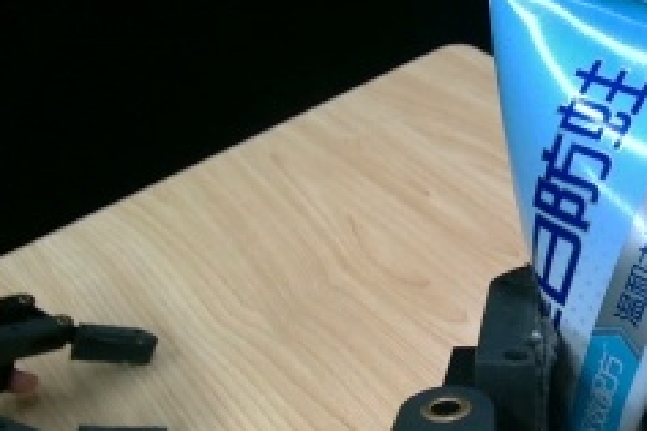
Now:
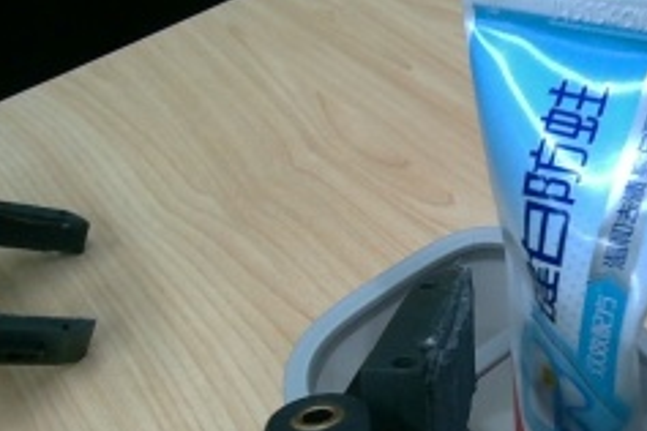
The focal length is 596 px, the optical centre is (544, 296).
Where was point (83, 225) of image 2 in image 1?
[153, 340]
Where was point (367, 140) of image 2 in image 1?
[392, 261]
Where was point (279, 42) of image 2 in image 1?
[315, 169]
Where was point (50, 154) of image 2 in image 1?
[118, 271]
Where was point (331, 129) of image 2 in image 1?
[362, 251]
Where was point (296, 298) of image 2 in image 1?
[334, 405]
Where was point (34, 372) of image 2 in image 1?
out of view
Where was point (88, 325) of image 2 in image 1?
out of view
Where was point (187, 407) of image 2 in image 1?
out of view
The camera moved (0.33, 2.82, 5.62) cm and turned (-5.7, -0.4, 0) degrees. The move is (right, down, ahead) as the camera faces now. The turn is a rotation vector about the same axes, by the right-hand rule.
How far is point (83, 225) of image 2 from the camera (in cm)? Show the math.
Same point in image 1: (153, 340)
Lens distortion: small
With the camera's turn undone = (153, 340) rotated by (5.7, 0.4, 0) degrees = (160, 281)
Parallax in x = 160 - 83 = 77 px
Pixels from centre = 160 - 544 = -384 px
Depth = (focal length · move right - pixels from centre · move ahead) / parallax = (596 · 0.33 - (-384) · 5.62) / 77 = (196.68 - (-2158.08)) / 77 = 2354.76 / 77 = 30.6 cm
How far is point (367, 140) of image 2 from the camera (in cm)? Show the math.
Same point in image 1: (392, 261)
Lens distortion: small
With the camera's turn undone = (392, 261) rotated by (5.7, 0.4, 0) degrees = (395, 201)
Parallax in y = 201 - 140 = 61 px
Pixels from centre = 201 - 296 = -95 px
Depth = (focal length · move down - pixels from centre · move ahead) / parallax = (596 · 2.82 - (-95) · 5.62) / 61 = (1680.72 - (-533.9)) / 61 = 2214.62 / 61 = 36.3 cm
